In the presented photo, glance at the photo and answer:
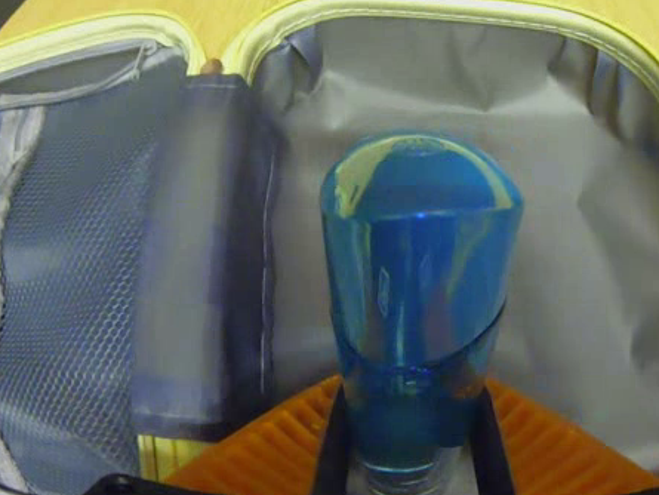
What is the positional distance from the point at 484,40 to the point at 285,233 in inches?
6.44

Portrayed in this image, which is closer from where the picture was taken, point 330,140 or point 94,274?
point 94,274

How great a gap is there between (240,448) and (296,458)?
14 mm

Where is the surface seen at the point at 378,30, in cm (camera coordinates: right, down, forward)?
(2.3, -13.5, 23.5)

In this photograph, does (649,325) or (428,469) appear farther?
(649,325)

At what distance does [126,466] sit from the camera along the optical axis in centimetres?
17.2

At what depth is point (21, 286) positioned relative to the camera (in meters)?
0.211

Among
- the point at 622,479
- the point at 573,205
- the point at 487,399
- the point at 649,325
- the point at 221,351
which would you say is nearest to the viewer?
the point at 622,479

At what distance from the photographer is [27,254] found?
218mm

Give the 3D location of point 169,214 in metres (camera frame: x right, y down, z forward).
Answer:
(-0.061, -0.013, 0.173)

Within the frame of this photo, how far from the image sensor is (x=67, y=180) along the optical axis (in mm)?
233

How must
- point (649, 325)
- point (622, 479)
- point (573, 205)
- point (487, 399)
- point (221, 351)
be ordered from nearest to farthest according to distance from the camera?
point (622, 479) < point (487, 399) < point (221, 351) < point (649, 325) < point (573, 205)

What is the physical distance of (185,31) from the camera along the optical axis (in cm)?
22.7

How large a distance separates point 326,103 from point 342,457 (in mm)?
218

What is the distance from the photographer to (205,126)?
189 mm

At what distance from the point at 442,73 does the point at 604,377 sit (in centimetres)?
20.9

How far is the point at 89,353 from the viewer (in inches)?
7.58

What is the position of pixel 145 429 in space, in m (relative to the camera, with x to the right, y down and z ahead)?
(-0.062, 0.068, 0.138)

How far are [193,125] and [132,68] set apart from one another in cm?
10.4

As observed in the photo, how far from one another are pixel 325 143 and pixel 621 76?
0.178 metres

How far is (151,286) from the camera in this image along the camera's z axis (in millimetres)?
161

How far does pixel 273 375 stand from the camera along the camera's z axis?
196 mm

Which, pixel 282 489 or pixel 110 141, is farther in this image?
pixel 110 141
